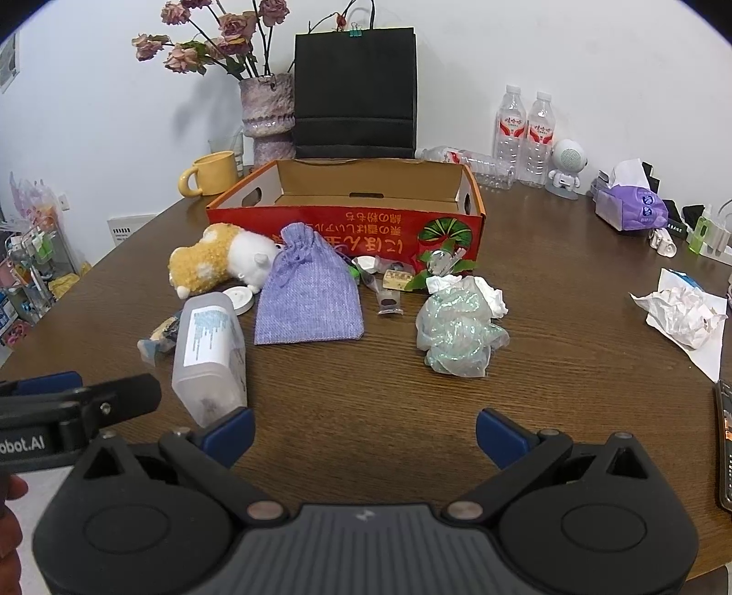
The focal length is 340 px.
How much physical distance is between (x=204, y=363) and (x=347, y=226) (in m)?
0.229

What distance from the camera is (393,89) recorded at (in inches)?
21.33

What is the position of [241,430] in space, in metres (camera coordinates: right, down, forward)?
(-0.045, 0.036, 0.113)

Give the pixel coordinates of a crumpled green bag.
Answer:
[458,334]

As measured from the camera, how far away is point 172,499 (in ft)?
0.172

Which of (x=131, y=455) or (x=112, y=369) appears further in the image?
(x=112, y=369)

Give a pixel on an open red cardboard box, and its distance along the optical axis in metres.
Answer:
[325,229], 0.368 metres

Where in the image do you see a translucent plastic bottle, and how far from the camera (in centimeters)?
(208, 348), 20.1 centimeters

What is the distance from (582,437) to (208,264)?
0.385 metres

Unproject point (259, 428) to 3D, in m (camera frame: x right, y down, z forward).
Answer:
(-0.077, 0.071, 0.230)

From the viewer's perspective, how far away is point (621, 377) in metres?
0.252

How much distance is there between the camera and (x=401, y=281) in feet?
1.120

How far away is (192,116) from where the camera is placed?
0.751 meters

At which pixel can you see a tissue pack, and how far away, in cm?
(629, 206), 45.4 cm

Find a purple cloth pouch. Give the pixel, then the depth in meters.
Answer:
[309, 293], 0.301 meters

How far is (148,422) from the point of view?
229mm

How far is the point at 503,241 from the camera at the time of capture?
0.439 metres

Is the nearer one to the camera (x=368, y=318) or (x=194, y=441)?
(x=194, y=441)

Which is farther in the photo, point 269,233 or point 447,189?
point 447,189

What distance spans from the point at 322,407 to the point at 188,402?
0.317ft

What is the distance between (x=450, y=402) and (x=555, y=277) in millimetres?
246

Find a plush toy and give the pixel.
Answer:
(220, 263)

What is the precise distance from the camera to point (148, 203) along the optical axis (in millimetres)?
987
